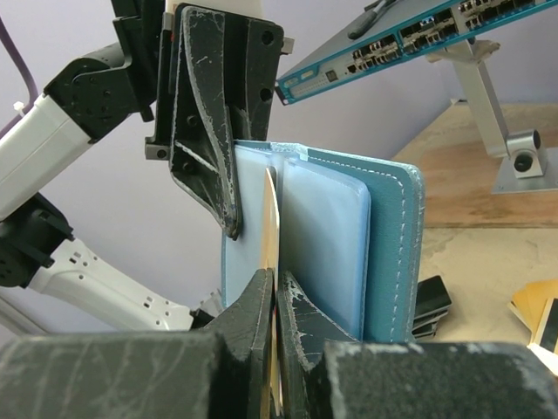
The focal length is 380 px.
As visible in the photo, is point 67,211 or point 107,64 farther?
point 67,211

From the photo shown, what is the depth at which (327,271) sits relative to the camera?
0.12 metres

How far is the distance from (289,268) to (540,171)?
1.791 ft

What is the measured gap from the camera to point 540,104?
27.46 inches

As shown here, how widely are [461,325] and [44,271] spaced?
49.9cm

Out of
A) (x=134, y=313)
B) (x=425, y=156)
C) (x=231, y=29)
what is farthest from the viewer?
(x=425, y=156)

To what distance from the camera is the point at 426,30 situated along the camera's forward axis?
39.8 centimetres

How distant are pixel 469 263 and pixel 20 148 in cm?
54.9

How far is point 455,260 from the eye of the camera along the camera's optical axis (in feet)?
1.77

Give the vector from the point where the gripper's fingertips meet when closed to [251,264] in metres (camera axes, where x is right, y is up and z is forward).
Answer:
(-0.012, 0.002, 0.032)

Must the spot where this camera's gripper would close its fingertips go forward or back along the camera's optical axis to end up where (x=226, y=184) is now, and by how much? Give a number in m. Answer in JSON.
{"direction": "forward", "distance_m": 0.044}

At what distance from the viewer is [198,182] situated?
0.23 metres

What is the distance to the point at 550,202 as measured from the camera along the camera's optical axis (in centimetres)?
50.6

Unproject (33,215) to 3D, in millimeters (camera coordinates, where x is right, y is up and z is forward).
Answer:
(-284, -7, 435)

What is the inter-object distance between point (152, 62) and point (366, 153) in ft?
2.20

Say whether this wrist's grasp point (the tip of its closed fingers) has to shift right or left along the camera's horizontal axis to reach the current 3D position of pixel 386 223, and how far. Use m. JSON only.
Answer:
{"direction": "right", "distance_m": 0.028}

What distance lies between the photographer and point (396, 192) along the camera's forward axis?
92mm

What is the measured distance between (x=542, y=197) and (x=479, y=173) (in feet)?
0.41

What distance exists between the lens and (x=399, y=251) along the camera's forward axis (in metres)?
0.09

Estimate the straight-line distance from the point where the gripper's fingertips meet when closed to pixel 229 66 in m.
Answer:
0.13

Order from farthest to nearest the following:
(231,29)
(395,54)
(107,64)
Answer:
(395,54)
(107,64)
(231,29)

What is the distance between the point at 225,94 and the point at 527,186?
51.4cm

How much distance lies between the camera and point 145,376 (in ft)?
0.10

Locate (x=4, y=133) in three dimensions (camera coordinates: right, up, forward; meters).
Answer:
(-0.258, 0.071, 0.354)

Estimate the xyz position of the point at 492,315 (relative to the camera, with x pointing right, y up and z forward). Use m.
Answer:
(0.255, -0.127, 0.446)

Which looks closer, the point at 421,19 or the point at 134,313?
the point at 421,19
